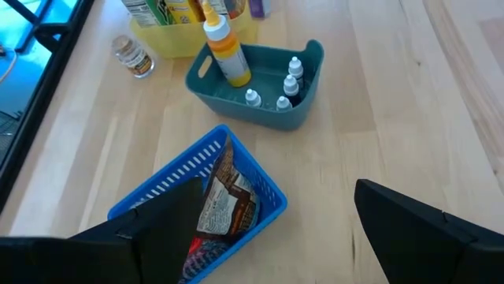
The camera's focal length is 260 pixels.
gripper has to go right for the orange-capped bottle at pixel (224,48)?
no
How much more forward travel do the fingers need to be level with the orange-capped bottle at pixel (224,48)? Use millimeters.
225
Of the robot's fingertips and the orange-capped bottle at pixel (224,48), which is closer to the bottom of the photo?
the robot's fingertips
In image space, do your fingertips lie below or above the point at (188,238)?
above
